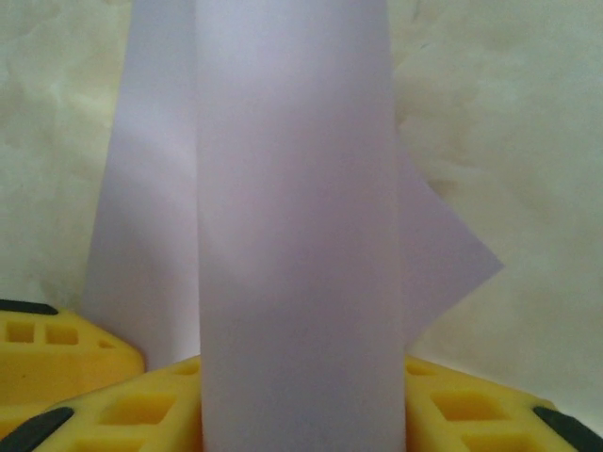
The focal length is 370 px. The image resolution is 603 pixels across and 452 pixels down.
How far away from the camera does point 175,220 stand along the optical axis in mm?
125

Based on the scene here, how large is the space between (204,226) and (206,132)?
16 millimetres

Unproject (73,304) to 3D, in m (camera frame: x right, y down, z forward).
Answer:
(-0.091, 0.030, 0.147)

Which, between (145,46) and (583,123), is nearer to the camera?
(583,123)

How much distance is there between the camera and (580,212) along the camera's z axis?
0.286 feet

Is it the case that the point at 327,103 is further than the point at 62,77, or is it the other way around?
the point at 62,77

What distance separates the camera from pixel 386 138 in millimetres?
62

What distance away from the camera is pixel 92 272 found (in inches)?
5.54

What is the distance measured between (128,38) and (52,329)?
10.2 centimetres

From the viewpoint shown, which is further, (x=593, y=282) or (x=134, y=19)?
(x=134, y=19)

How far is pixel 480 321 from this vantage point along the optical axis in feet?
0.322

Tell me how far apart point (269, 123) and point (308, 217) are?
0.016 meters

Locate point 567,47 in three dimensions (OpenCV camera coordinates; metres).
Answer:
(0.061, -0.042, 0.083)

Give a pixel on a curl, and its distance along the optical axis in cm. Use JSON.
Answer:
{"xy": [291, 188], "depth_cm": 5.7}

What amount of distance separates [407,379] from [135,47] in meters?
0.127

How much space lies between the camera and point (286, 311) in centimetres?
5.8

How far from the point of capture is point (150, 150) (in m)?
0.124

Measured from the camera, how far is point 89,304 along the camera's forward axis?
5.66 inches
